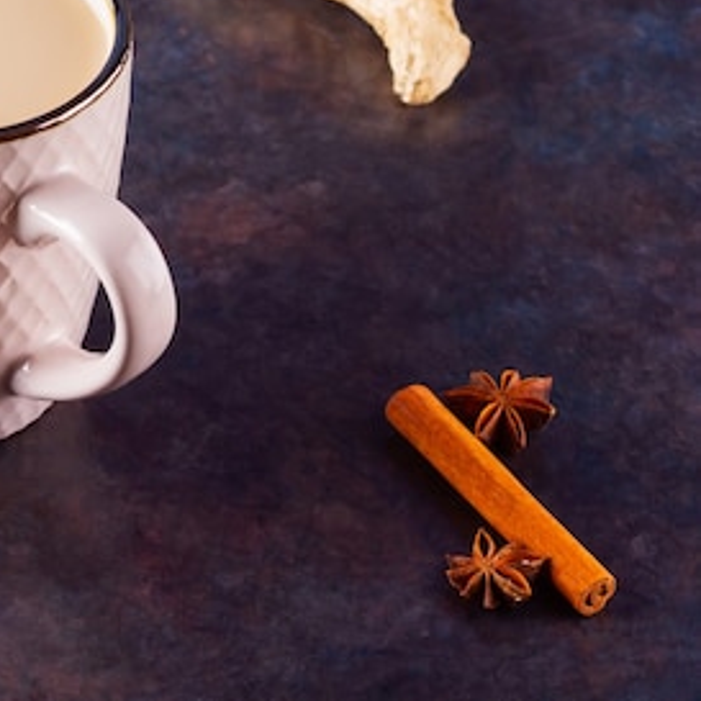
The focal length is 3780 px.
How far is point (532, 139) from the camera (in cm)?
98.8
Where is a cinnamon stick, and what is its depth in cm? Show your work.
Location: (499, 496)
Opposite edges: (394, 394), (604, 602)
Apparent size = √((604 - 394)² + (602 - 394)²) = 296 px
Physical size ≈ 6.9 cm
Distance = focal length · physical size / apparent size = 3780 · 6.9 / 296 = 88.1 cm
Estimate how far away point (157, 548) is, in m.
0.88
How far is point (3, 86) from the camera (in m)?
0.84
